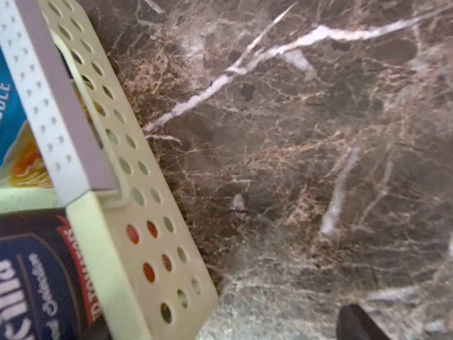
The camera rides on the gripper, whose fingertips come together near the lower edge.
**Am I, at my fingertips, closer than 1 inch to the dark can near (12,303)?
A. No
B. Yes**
A. No

